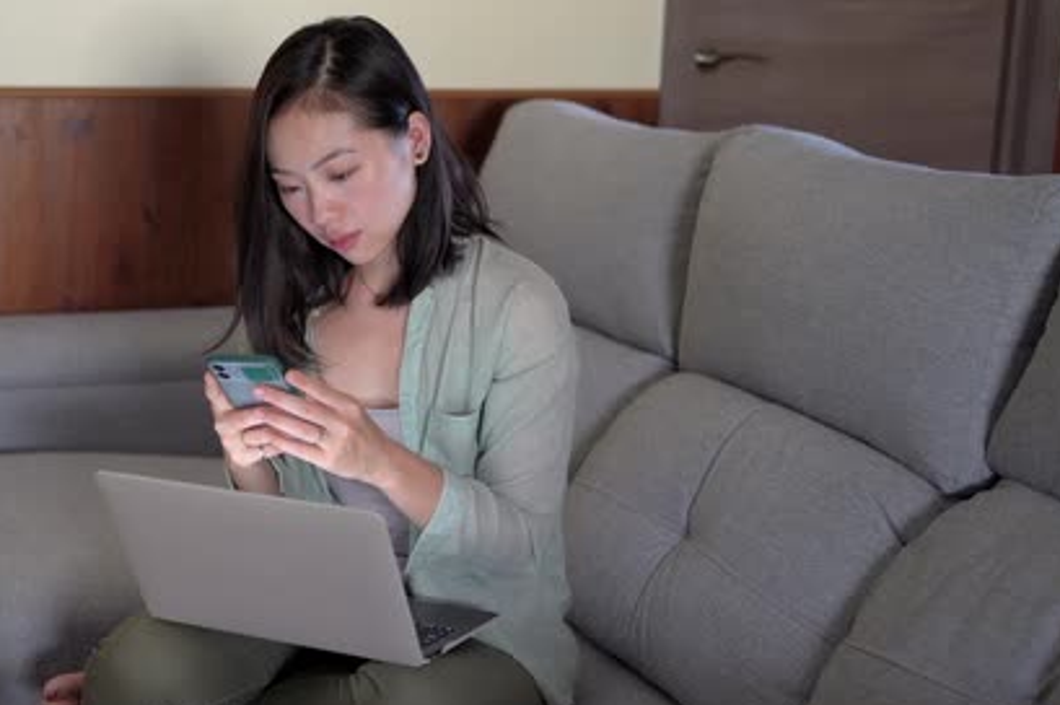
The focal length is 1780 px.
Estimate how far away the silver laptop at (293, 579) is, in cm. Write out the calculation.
Opposite edges: (117, 539), (491, 612)
Real span ~ 35.7 cm
Span in pixels = sqrt((491 - 117)**2 + (612 - 539)**2) = 381 px
Distance from the camera = focal length * real span / span in pixels = 1780 * 35.7 / 381 = 166.8 cm
